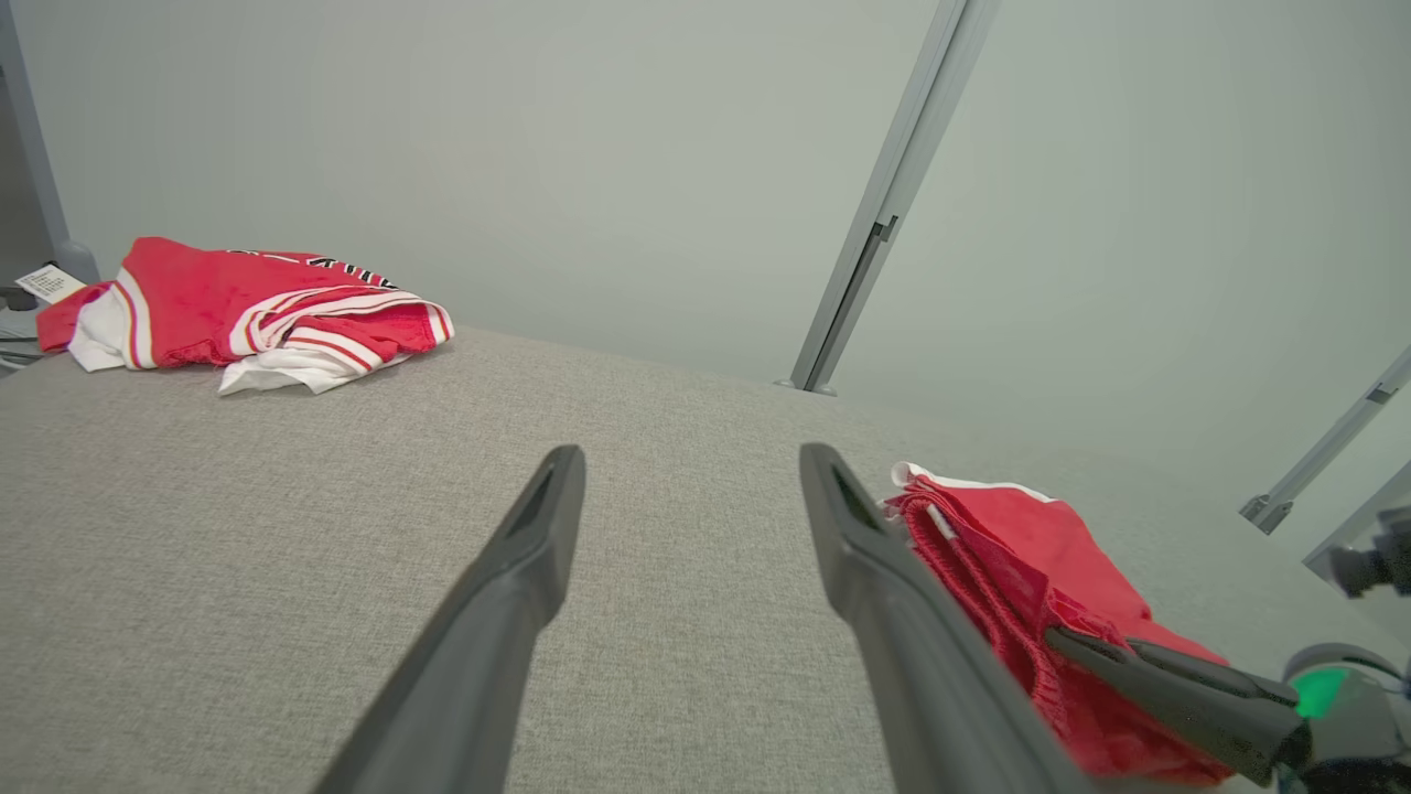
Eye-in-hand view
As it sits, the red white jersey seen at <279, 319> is 2.2 centimetres tall.
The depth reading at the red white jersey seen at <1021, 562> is 25.6 centimetres.
